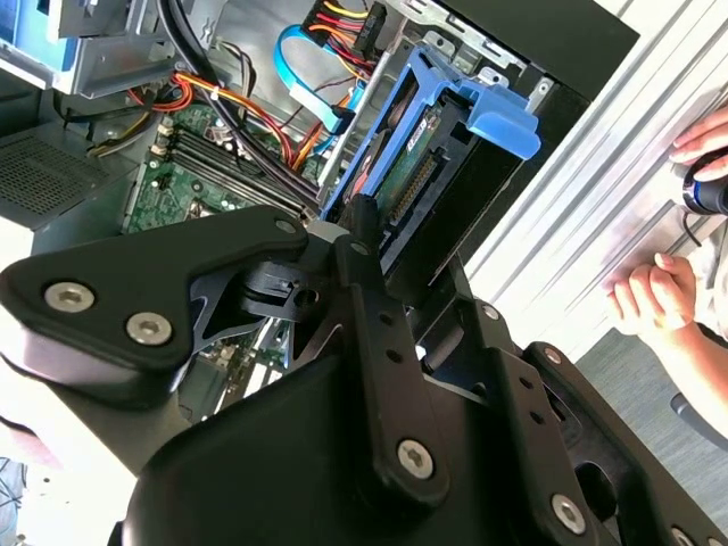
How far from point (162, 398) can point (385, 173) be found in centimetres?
10.3

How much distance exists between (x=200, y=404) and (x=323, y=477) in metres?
0.411

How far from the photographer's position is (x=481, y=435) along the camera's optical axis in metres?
0.083

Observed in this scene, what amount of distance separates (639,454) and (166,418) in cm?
9.2

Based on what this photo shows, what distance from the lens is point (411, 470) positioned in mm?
63

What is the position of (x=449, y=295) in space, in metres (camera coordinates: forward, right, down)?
(0.131, 0.025, 0.007)

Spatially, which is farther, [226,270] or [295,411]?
[226,270]

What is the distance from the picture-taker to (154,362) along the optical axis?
2.53 inches

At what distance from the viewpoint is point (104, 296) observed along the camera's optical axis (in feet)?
0.228

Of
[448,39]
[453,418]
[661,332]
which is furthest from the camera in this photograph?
[661,332]

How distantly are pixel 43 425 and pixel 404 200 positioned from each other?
0.099 meters

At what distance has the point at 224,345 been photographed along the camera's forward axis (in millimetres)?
509

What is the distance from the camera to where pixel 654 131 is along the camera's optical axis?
39.9cm

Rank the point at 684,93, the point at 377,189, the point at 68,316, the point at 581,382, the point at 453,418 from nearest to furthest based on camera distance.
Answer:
the point at 68,316 < the point at 453,418 < the point at 581,382 < the point at 377,189 < the point at 684,93

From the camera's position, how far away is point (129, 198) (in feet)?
1.475

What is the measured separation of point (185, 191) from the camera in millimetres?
434

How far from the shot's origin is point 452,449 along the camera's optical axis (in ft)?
0.252

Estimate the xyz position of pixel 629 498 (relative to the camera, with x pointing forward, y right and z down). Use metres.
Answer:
(0.087, 0.052, 0.045)

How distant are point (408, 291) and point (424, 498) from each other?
8.2 centimetres

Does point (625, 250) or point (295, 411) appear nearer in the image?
point (295, 411)

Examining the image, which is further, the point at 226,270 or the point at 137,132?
the point at 137,132

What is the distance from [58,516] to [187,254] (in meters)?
2.565

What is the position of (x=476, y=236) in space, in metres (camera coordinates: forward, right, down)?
(0.267, 0.067, -0.020)
